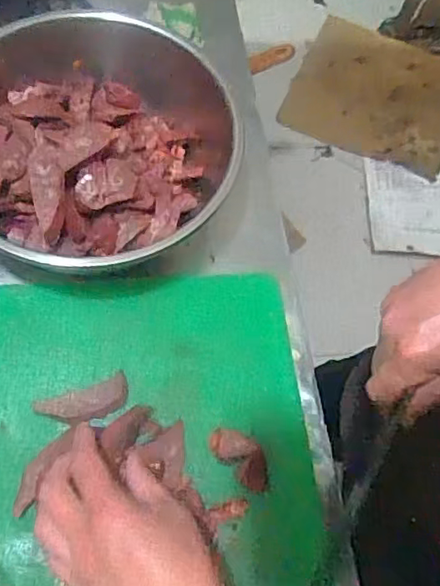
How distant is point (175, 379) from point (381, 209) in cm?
128.1

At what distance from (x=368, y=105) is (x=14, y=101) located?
1.466 meters

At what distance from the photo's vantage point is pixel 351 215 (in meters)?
1.664

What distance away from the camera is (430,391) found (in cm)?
46.3

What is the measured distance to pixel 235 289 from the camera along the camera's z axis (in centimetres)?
59.0

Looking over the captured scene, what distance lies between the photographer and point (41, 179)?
1.742 ft

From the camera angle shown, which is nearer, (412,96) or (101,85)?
(101,85)

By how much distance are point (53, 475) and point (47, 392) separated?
12.3 centimetres

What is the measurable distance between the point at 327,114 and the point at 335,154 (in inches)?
5.62

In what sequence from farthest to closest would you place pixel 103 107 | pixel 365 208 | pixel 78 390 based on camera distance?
pixel 365 208, pixel 103 107, pixel 78 390

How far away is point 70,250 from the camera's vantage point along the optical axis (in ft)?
1.810

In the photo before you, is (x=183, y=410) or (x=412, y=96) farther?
(x=412, y=96)

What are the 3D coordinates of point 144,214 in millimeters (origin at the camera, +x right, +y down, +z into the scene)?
(-82, -83, 589)

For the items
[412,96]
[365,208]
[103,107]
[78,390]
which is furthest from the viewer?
[412,96]

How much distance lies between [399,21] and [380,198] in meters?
0.627

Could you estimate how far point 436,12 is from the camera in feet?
5.970

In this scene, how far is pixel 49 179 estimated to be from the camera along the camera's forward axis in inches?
20.91

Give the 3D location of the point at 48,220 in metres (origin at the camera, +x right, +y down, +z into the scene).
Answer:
(-0.170, -0.071, 0.532)

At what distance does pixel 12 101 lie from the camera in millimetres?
568

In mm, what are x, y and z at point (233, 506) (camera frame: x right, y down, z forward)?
(8, 179, 504)

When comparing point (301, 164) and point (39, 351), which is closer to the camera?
point (39, 351)

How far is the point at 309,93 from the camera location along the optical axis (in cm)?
174.9
